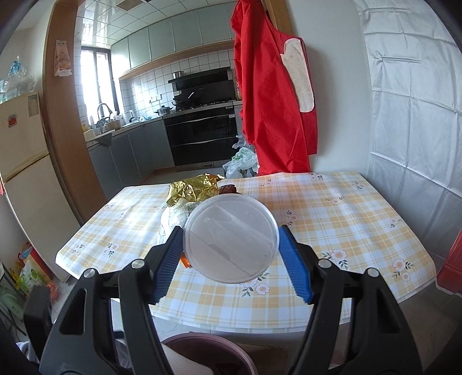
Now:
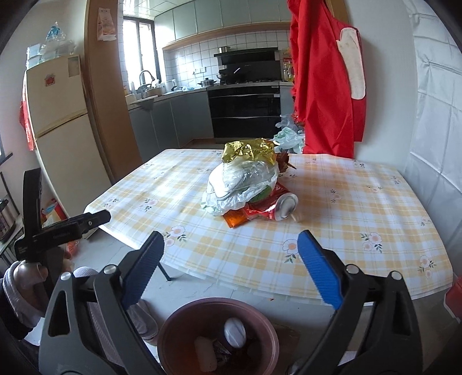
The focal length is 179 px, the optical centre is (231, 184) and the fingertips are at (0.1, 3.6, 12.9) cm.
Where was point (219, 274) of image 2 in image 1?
[180, 314]
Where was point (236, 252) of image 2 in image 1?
[194, 291]
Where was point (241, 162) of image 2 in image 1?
[184, 204]
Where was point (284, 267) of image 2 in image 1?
[242, 302]
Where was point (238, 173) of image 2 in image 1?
[182, 216]
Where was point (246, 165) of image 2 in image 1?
[189, 206]
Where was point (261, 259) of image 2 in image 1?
[219, 296]
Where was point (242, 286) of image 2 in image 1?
[204, 323]
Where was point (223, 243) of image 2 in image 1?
[181, 283]
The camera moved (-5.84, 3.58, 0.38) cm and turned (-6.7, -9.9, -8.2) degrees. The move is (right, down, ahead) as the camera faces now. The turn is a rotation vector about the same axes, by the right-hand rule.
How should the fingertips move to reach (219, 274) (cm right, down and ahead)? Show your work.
In image 1: (180, 314)
Lens distortion: too large to triangulate
Depth ≈ 30.6 cm
Right of the camera ≈ -2.3 cm
Down from the camera ≈ 16.9 cm
From the fingertips = (right, down, depth) - fingertips = (-2.3, 16.9, 30.6) - (0.1, 3.6, 12.9) = (-2.4, 13.3, 17.7) cm
Would closing now pinch that exact spot? no
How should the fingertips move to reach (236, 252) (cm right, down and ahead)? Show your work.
In image 1: (194, 291)
Lens distortion: too large to triangulate
Depth ≈ 34.6 cm
Right of the camera ≈ 0.9 cm
Down from the camera ≈ 13.8 cm
From the fingertips = (right, down, depth) - fingertips = (0.9, 13.8, 34.6) - (0.1, 3.6, 12.9) = (0.8, 10.2, 21.7) cm
Would closing now pinch that exact spot? no
